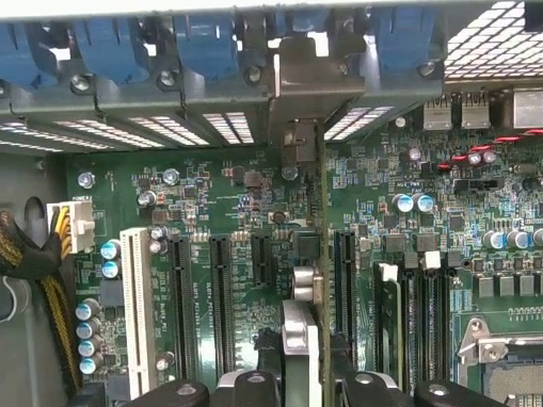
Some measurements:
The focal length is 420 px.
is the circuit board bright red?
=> no, it's green
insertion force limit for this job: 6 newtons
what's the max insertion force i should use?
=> keep the insertion force to 6 newtons at most.
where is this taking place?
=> inside an open computer case
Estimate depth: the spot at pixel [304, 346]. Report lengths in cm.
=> 13.8
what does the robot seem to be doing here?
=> it seems to be putting a card into a motherboard slot or taking one out.
